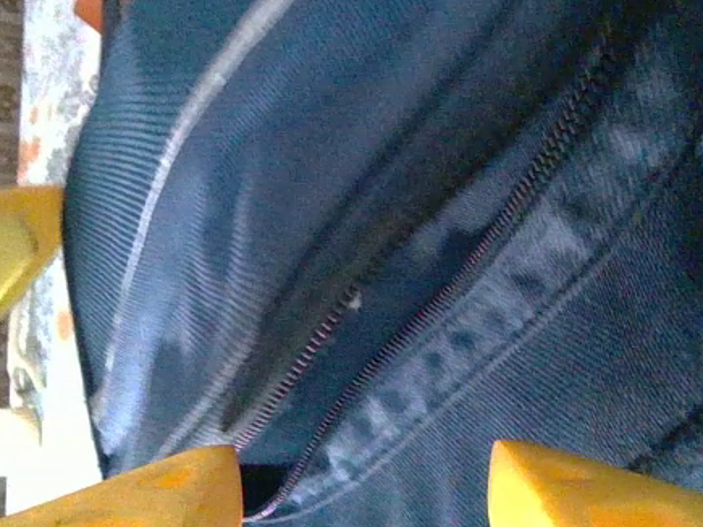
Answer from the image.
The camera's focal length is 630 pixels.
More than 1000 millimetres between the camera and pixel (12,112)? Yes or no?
No
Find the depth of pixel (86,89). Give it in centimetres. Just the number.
57.4
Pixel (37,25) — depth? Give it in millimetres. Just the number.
672
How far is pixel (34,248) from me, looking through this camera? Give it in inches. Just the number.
7.9
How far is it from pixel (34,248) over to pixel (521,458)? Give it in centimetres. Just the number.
17.2
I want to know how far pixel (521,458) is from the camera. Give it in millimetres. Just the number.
83
